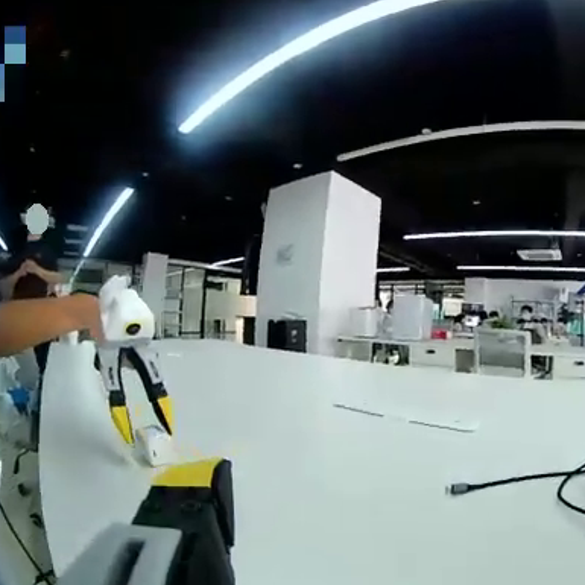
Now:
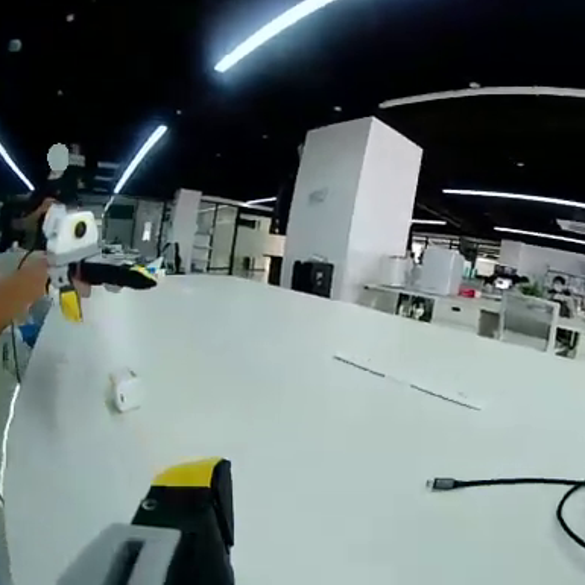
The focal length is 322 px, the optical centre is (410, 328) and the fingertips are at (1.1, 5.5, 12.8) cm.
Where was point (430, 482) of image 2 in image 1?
[448, 488]
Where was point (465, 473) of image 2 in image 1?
[475, 478]
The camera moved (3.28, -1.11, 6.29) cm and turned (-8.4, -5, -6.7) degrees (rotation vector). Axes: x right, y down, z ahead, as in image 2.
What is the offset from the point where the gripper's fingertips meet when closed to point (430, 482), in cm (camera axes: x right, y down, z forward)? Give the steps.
Same point in image 1: (448, 488)
Lens distortion: too large to triangulate
Depth ≈ 27.5 cm
Right of the camera ≈ 1.9 cm
Down from the camera ≈ 14.4 cm
Offset = (right, down, depth) - fingertips = (1.9, 14.4, 27.5) - (1.1, 5.5, 12.8) = (0.8, 8.9, 14.7) cm
Would closing now pinch that exact spot? no
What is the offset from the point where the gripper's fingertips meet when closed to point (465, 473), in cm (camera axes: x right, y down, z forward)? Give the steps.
Same point in image 1: (475, 478)
Lens distortion: too large to triangulate
Depth ≈ 29.8 cm
Right of the camera ≈ 5.5 cm
Down from the camera ≈ 14.7 cm
Offset = (right, down, depth) - fingertips = (5.5, 14.7, 29.8) - (1.1, 5.5, 12.8) = (4.4, 9.2, 17.0) cm
Would closing now pinch that exact spot? no
